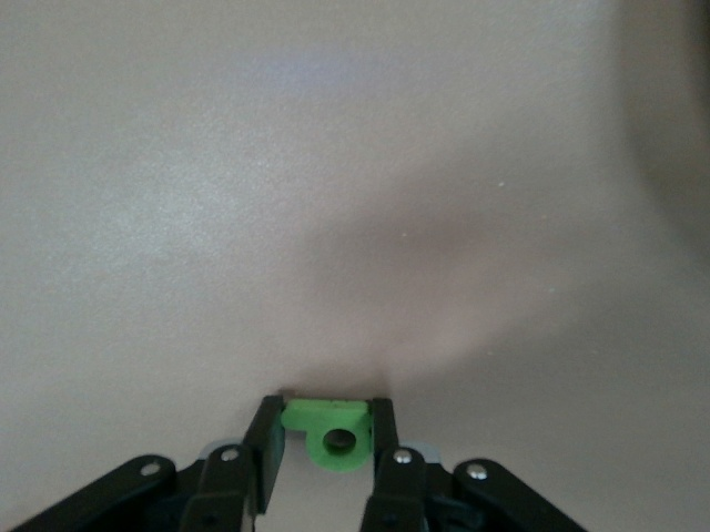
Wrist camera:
how far away is the spot at (322, 515) from the camera in this shot
(in centimeters) Use a full sentence.
The z-distance from the camera to the spot at (322, 515) is 16.8 centimeters.
Distance from the spot at (322, 515) to the spot at (584, 184), in centimeters? Use a full sentence.
The actual distance between the spot at (584, 184) and the spot at (322, 515) is close to 15.7 centimeters.
Could you estimate how far the spot at (470, 126) is from the camera, in centimeters? Use a full sentence.
The distance between the lens and the spot at (470, 126) is 14.5 centimeters.
If you measured straight from the spot at (655, 376) to the spot at (94, 198) with a ruler, what would you get, in centimeters? Use a full sentence.
The real-world distance between the spot at (655, 376) and the spot at (94, 198) is approximately 21.3 centimeters.
Where along the depth axis is the spot at (453, 106), counting from the camera, in centimeters? Use a full sentence.
Looking through the camera, the spot at (453, 106) is about 14.4 centimeters away.
What's the as-the-crow-flies distance from the spot at (470, 126) to the spot at (368, 79), in centimeters? Use a full sentence.
Taking depth into account, the spot at (470, 126) and the spot at (368, 79) are 3.8 centimeters apart.
